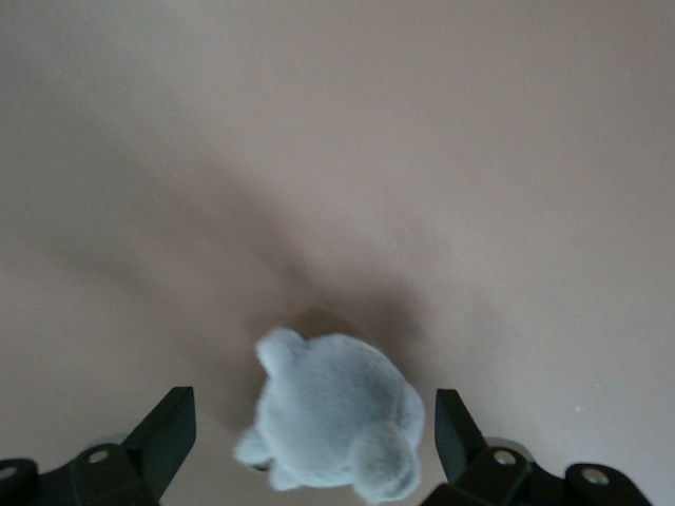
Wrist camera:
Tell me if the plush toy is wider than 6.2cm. yes
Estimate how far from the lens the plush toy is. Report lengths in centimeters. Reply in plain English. The depth of the plush toy is 19cm.
